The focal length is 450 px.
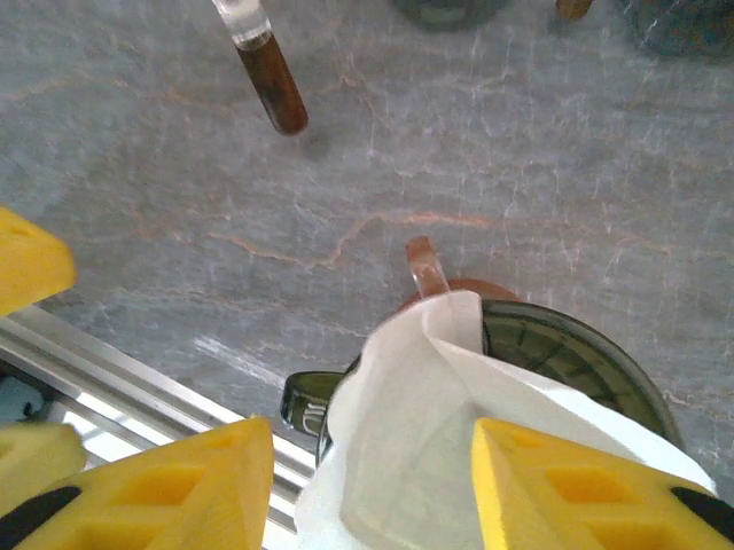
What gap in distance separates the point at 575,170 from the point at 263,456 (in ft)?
0.871

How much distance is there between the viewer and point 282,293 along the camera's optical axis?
309mm

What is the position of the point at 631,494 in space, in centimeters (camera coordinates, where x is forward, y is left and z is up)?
(6.3, -3.7, -3.2)

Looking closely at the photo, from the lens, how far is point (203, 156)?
12.39 inches

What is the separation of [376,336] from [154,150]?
276 mm

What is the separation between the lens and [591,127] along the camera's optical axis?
0.916ft

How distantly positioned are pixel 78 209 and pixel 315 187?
181 millimetres

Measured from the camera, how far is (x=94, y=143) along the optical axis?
326 millimetres

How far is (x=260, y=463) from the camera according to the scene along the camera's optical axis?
0.273ft

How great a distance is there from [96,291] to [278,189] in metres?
0.157

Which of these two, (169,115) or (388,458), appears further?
(169,115)

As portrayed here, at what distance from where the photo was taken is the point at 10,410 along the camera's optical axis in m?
0.328

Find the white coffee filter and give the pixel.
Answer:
(436,424)

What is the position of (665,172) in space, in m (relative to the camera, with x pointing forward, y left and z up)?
(0.274, -0.181, 0.061)

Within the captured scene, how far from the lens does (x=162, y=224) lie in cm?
32.0

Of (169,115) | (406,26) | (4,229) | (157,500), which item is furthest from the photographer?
(169,115)

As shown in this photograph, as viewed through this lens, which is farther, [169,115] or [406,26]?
[169,115]

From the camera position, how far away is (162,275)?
32.1 cm
